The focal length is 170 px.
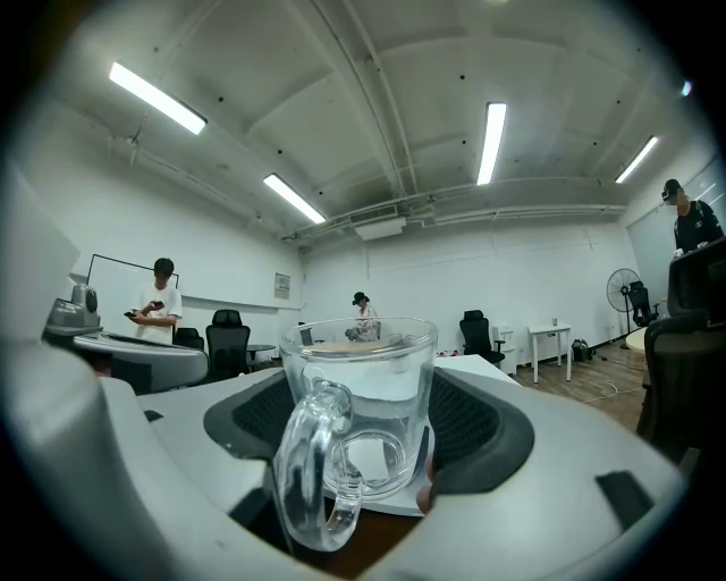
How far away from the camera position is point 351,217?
324.9cm

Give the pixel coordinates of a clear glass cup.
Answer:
[365,390]

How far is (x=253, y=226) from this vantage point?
125.66 inches

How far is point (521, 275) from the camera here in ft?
8.561

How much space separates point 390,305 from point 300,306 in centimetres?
240.6

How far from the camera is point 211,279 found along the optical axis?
235.6 centimetres

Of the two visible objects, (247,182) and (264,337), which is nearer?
(247,182)

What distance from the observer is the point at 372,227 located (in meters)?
3.327

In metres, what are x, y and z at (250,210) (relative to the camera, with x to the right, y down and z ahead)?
(-2.085, -1.428, 2.653)

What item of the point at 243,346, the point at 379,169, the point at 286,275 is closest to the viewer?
the point at 243,346

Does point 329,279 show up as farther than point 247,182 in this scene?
Yes

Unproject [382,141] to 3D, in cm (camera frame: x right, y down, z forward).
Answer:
(26.5, -207.2, 197.5)

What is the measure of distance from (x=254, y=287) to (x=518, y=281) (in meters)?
5.225

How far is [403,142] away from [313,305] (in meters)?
3.913

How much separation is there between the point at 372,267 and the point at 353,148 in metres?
2.396

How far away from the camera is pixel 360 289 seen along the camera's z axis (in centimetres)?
390.9

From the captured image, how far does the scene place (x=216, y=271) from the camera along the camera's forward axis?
2.440 meters

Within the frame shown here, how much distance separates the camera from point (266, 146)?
6.058 feet
